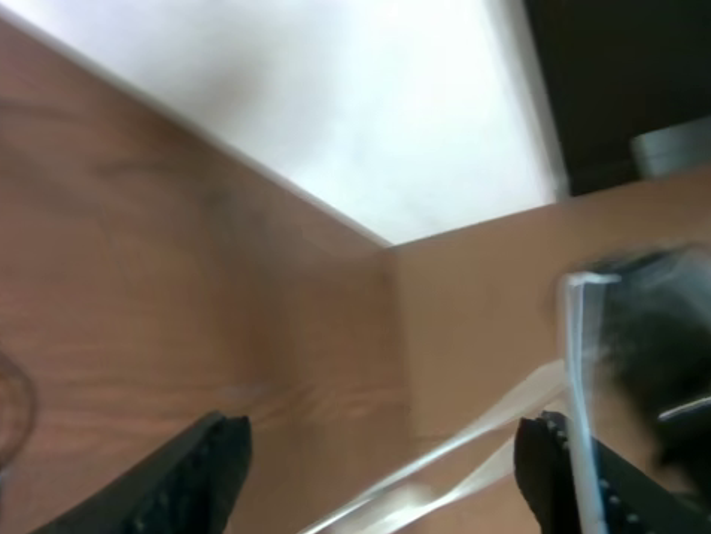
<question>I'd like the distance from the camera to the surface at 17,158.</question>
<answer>Somewhere near 39.2 cm.</answer>
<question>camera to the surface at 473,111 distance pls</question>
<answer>61.8 cm or so.</answer>
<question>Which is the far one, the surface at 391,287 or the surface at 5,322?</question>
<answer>My answer is the surface at 391,287.</answer>
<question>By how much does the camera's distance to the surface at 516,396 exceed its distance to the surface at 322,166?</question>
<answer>I'd say 18.9 cm.</answer>
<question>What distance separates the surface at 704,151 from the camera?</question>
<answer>82.1 cm.</answer>
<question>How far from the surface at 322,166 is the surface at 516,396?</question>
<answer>Just about 56.2 cm.</answer>
